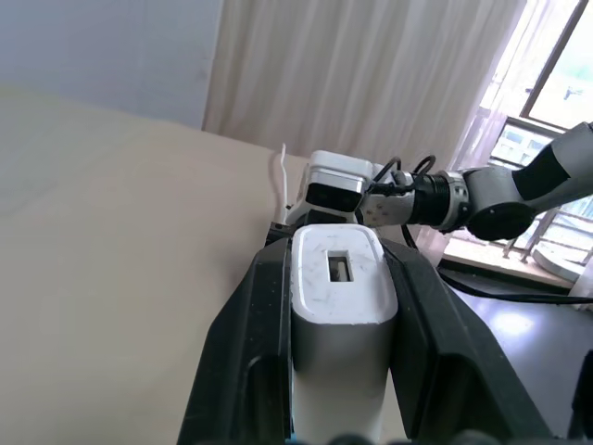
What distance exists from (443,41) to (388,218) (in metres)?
1.228

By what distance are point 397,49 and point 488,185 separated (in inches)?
45.60

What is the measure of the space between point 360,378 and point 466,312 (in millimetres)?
27

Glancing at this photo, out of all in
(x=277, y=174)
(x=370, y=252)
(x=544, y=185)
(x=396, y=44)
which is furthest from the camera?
(x=396, y=44)

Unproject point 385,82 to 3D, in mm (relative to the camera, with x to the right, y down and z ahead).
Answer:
(342, -543, 1392)

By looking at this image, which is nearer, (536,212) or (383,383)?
(383,383)

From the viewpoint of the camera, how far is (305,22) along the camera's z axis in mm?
1341

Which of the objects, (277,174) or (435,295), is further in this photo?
(277,174)

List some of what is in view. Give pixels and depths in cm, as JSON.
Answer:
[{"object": "charger", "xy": [339, 311], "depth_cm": 7.2}]

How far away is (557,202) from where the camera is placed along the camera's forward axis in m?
0.346

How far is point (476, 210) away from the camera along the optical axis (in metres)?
0.362

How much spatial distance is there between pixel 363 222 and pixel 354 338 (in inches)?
12.61

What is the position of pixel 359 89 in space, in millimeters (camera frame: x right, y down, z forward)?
(247, -527, 1420)

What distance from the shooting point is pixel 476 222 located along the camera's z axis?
366 millimetres

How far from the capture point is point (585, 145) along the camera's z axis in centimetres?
32.3

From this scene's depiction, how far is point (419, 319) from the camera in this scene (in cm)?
6.4

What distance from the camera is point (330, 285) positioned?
0.256 ft

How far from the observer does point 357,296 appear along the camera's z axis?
0.075 m
